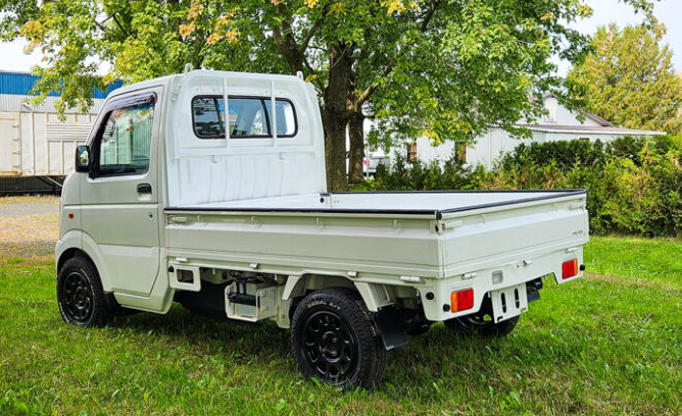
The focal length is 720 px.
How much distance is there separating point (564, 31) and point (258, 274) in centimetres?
1111

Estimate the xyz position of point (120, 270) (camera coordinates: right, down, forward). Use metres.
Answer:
(-1.99, 0.57, 6.51)

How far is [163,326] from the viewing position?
23.4 ft

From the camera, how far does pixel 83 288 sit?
7018 millimetres

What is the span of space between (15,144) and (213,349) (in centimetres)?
2275

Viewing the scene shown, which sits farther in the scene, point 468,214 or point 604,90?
point 604,90

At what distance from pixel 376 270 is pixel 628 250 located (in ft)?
28.2

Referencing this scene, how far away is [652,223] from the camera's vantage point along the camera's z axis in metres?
13.2

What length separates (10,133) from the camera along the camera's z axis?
84.9 ft

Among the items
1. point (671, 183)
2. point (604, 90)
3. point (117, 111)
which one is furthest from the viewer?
point (604, 90)

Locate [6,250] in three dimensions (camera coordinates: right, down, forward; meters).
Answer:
(-5.96, 0.76, 12.84)

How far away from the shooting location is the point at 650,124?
160 feet

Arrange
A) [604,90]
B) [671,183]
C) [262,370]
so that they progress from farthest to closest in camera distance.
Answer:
[604,90] > [671,183] > [262,370]

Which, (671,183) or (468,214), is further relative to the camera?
(671,183)

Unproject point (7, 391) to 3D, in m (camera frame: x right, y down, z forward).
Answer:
(-2.25, 1.24, 4.88)

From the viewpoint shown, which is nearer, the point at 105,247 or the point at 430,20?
the point at 105,247

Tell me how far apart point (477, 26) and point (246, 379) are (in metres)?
8.23

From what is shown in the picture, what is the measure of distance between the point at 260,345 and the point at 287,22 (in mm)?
7976

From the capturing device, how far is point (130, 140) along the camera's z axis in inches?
253

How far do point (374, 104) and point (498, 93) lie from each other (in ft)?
7.86

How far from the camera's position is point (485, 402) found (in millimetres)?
4724

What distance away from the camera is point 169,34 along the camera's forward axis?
12.3 meters

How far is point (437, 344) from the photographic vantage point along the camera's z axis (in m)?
6.10
